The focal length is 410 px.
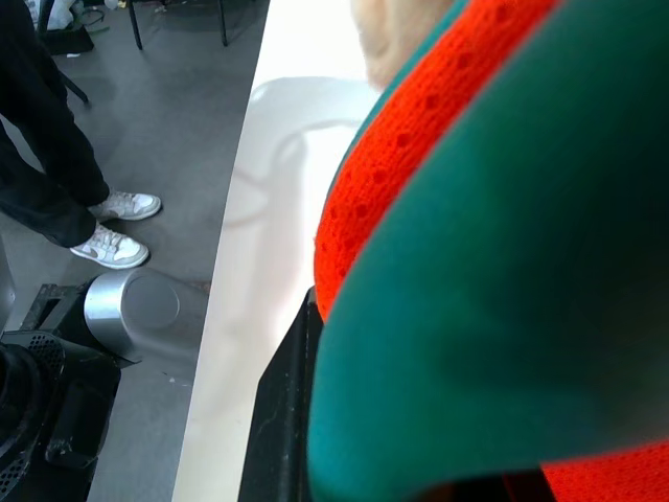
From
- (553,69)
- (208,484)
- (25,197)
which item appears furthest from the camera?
(25,197)

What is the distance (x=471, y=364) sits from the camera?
6.4 centimetres

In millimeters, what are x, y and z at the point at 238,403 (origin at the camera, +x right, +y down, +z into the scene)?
(-47, 80, 214)

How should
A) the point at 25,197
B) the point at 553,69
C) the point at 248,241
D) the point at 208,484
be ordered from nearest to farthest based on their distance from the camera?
the point at 553,69, the point at 208,484, the point at 248,241, the point at 25,197

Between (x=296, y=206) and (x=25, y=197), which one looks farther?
(x=25, y=197)

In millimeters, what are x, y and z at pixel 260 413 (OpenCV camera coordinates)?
(-12, 29, 73)

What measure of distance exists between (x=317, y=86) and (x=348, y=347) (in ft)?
1.135

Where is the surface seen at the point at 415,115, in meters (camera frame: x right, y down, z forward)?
(0.013, -0.020, 0.060)

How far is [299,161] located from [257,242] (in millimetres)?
77

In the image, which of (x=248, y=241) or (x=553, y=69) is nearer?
(x=553, y=69)

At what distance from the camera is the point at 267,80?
1.261 feet

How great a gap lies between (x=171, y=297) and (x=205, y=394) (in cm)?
16.8

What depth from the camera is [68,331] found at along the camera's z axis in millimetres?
307

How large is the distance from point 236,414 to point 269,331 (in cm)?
4.7

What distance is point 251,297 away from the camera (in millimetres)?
249

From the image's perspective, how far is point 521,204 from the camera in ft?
0.191

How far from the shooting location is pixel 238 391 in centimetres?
21.7

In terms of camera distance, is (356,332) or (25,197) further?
(25,197)

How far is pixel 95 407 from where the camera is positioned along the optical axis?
0.267 m

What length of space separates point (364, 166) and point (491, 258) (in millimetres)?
24

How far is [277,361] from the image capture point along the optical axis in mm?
75

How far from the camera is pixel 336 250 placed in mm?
68

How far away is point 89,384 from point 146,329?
0.231ft
